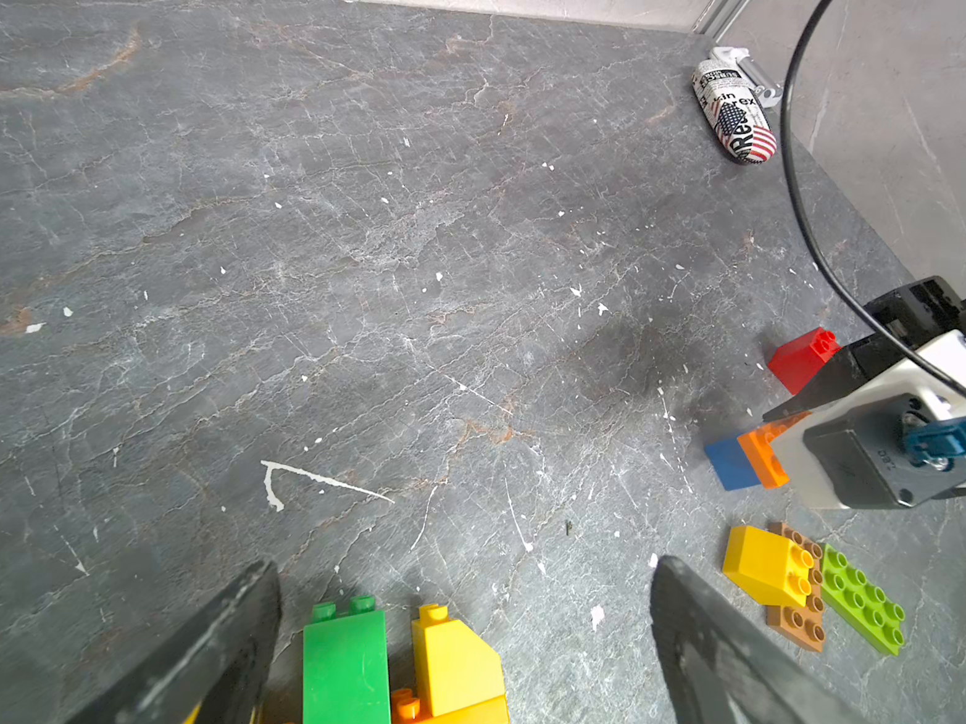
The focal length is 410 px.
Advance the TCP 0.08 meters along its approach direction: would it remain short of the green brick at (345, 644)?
no
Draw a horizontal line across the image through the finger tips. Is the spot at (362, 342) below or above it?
above
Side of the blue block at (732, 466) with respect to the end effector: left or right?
right
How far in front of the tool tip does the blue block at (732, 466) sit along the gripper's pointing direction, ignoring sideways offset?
15.3 centimeters
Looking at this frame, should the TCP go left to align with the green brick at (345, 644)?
yes
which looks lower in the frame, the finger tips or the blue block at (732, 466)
the finger tips
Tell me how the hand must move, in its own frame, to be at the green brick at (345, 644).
left 4.6 centimeters / down 7.8 centimeters / forward 3.3 centimeters
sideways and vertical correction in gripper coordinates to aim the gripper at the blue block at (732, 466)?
right 18.0 centimeters / down 10.0 centimeters
